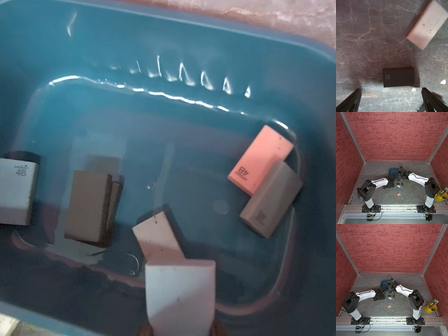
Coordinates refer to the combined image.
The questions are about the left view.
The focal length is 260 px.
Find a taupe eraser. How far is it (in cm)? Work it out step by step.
Location: (271, 199)
Opposite edges: (252, 229), (292, 170)
Size in pixels = sqrt((292 - 252)^2 + (229 - 170)^2) = 71 px
True size: about 4.6 cm
Distance = focal length * true size / size in pixels = 260 * 4.6 / 71 = 16.8 cm
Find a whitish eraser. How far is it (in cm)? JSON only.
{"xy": [159, 234], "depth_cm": 17.9}
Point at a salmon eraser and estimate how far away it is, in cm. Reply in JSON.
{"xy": [258, 158], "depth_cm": 18.2}
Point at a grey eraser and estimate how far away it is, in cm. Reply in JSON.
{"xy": [13, 191], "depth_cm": 18.9}
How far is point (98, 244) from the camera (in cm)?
18.2
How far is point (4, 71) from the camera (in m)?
0.179
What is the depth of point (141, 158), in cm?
19.8
